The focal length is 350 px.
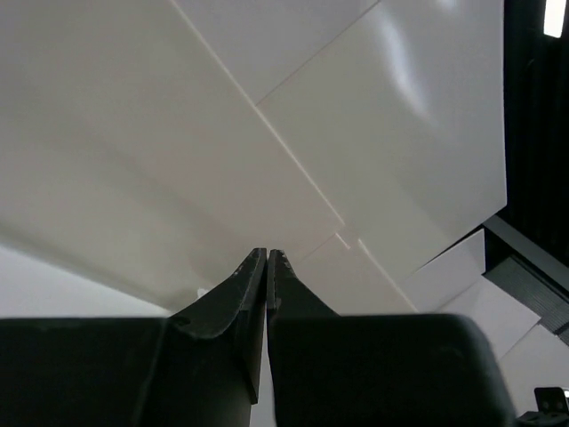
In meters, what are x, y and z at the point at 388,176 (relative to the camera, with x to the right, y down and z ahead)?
(0.332, -0.125, 1.036)

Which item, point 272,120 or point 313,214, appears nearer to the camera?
point 272,120

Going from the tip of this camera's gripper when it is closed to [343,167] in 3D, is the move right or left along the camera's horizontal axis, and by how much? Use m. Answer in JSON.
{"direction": "right", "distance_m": 0.183}

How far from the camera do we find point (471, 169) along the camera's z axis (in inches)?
46.19

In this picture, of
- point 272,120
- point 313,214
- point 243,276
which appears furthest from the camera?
point 313,214

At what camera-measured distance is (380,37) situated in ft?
2.455

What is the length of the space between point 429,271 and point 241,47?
131.5 cm

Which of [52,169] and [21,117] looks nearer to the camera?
[21,117]

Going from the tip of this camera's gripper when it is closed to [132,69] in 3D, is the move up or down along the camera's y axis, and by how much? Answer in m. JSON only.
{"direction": "up", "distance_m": 0.266}

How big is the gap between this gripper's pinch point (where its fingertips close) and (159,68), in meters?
0.560

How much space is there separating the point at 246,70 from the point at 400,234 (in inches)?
33.23

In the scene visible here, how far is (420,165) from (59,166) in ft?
3.086

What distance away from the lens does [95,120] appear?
601mm

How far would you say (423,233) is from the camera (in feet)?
4.325

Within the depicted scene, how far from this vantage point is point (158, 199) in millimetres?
759

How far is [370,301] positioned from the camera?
116.9 cm

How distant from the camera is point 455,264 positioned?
1.629m

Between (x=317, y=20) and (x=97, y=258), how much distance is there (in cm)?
70.3

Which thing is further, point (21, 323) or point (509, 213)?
point (509, 213)

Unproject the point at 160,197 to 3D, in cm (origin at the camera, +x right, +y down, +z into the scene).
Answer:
(-25.7, -4.5, 75.7)

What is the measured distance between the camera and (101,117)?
60.3 cm

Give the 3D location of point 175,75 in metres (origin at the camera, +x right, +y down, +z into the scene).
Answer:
(-0.182, -0.254, 0.612)

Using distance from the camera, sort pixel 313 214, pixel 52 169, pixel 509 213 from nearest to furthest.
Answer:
pixel 52 169
pixel 313 214
pixel 509 213

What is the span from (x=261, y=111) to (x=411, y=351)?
2.501ft

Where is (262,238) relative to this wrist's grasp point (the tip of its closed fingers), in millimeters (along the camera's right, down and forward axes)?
(-38, 41, 829)

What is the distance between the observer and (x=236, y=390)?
63 millimetres

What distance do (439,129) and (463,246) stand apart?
2.555 ft
